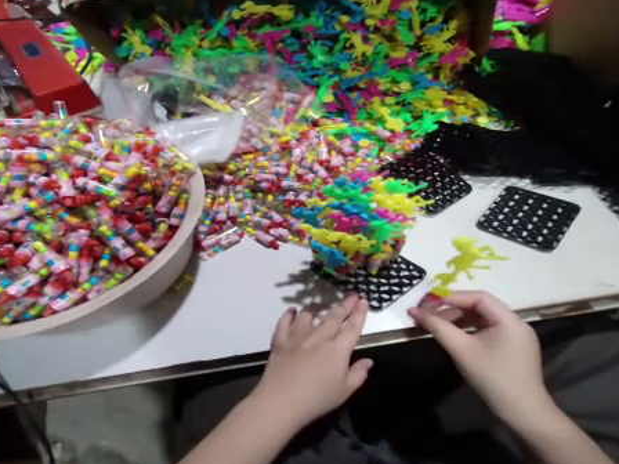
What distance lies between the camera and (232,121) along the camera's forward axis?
0.51m

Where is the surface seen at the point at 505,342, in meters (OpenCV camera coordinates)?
(0.140, 0.106, 0.342)

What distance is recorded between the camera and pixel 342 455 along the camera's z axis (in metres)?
0.47

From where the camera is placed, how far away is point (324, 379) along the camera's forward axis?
37.5cm

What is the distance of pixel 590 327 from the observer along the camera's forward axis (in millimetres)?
545

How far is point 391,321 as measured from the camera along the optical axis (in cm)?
45.1

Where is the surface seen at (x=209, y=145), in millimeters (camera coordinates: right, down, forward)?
(-121, -138, 499)

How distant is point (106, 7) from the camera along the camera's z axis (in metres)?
0.54

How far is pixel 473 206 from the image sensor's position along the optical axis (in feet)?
1.78

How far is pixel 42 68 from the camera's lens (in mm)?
689

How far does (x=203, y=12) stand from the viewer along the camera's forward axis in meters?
0.53

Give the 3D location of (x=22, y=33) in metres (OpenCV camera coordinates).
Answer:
(-0.590, -0.542, 0.792)
